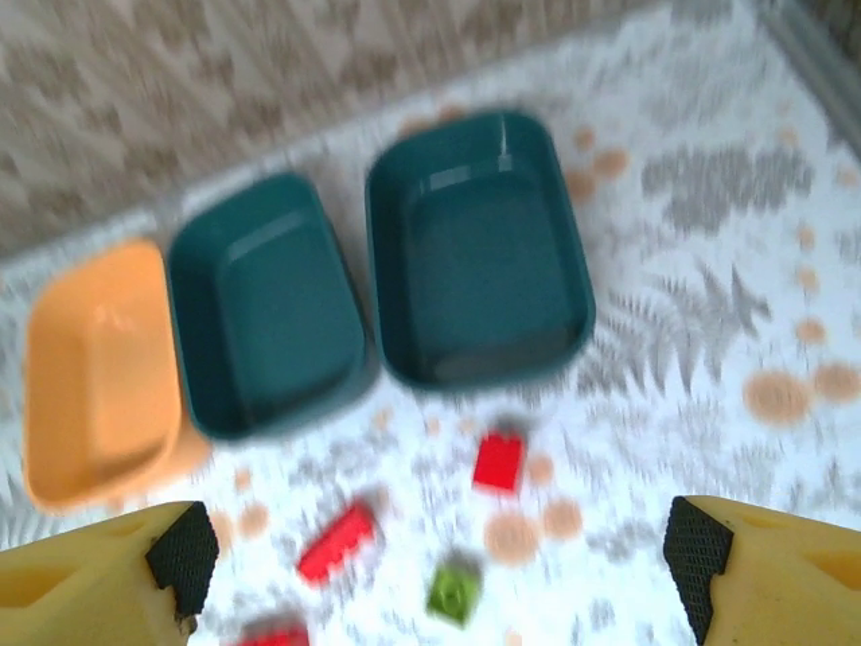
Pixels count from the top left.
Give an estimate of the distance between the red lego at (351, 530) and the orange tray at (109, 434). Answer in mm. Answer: 298 millimetres
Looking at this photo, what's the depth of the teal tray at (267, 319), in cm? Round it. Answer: 52 centimetres
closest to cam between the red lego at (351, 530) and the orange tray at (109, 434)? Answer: The red lego
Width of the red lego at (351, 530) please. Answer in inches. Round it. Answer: 1 inch
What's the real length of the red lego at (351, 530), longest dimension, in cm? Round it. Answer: 7 centimetres
